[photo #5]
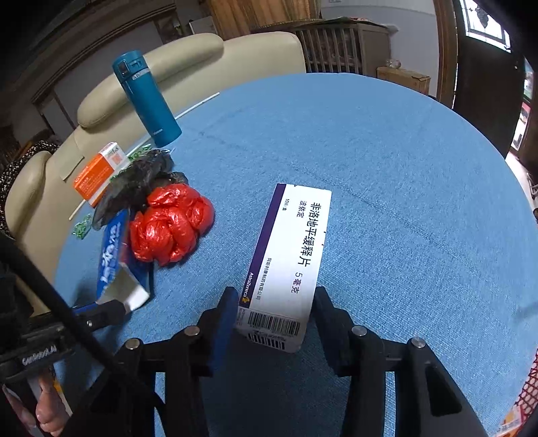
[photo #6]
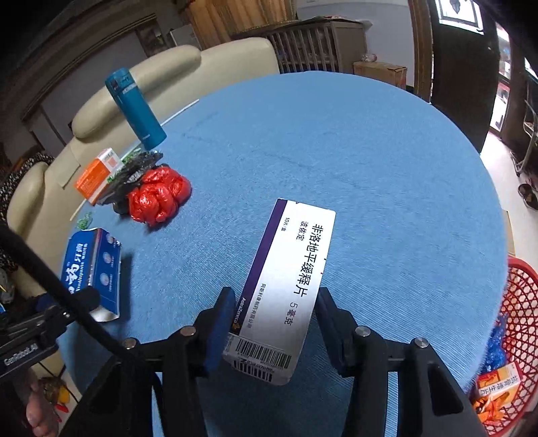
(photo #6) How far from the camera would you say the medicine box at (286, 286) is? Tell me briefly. The medicine box at (286, 286) sits about 10.7 cm away.
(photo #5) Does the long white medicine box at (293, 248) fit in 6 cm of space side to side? Yes
